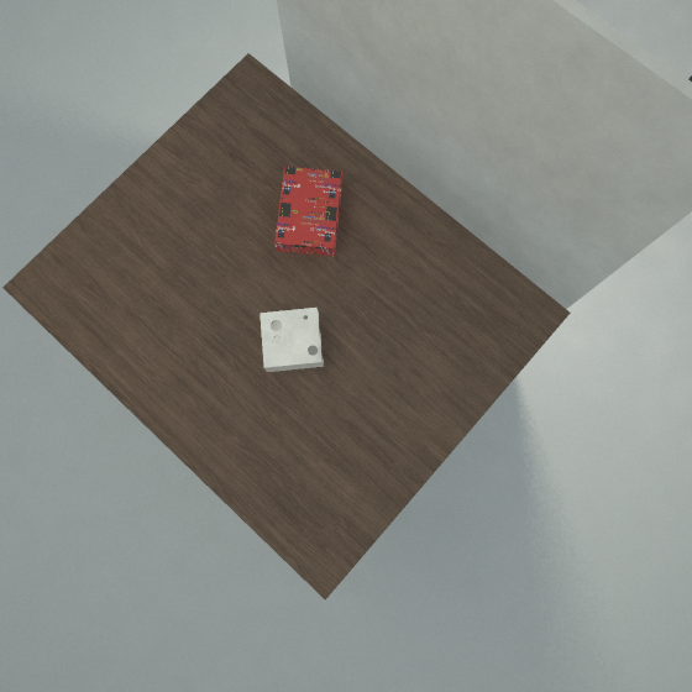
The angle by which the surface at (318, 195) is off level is 0°.
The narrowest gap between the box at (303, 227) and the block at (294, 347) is 5 inches.
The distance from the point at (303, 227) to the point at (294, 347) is 9 inches.
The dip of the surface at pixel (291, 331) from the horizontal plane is 0°.
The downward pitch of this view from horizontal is 78°.
